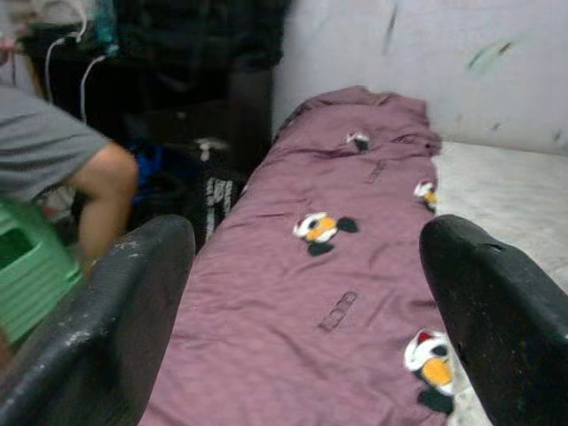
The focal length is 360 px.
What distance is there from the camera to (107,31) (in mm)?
1157

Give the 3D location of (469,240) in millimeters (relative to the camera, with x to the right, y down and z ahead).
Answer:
(41, 6, 80)

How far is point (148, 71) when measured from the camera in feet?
3.41

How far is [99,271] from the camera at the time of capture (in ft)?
0.22

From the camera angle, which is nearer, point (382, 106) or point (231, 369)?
point (231, 369)

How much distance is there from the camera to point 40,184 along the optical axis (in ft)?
2.63

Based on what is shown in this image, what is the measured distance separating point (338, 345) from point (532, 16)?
1123 millimetres

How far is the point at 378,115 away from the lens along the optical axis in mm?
1151

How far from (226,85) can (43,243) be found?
635mm

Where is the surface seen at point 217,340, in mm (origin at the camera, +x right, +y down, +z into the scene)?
(-97, 183, 512)

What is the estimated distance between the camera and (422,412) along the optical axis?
1.412ft

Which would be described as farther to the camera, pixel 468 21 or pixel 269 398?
pixel 468 21

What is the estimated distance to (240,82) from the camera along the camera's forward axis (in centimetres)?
106.0

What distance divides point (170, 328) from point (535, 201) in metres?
1.05

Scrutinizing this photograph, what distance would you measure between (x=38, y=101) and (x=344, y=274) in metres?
0.77

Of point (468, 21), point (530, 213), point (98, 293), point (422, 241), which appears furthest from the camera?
point (468, 21)

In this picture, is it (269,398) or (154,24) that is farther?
(154,24)

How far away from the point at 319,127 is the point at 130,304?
1.09 metres

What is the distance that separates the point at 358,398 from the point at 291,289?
0.686 feet

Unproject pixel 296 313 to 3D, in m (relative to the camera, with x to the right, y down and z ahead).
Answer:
(0.017, 0.157, 0.558)

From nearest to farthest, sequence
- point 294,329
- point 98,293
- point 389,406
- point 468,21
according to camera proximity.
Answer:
point 98,293 → point 389,406 → point 294,329 → point 468,21

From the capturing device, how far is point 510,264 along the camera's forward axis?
2.74 inches

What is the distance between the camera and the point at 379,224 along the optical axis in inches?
30.04
